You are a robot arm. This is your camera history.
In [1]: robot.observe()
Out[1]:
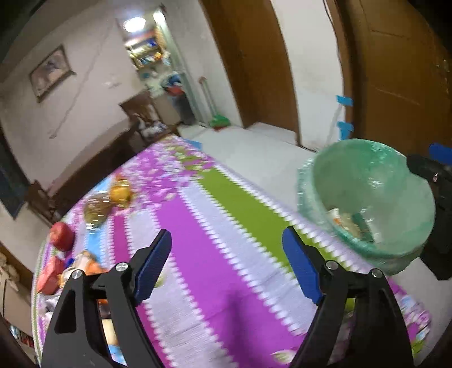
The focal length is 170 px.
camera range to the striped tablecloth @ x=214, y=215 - 23.9 centimeters.
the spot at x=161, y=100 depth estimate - 274.5 centimeters.
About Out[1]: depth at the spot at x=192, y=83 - 210.2 centimeters.
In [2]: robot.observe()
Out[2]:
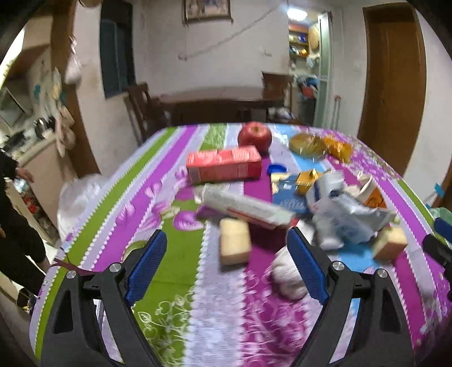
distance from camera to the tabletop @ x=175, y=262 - 18.3 centimeters.
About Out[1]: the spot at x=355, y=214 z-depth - 32.4 centimeters.
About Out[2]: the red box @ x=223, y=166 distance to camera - 29.7 centimeters.
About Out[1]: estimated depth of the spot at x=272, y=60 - 134.9 centimeters.
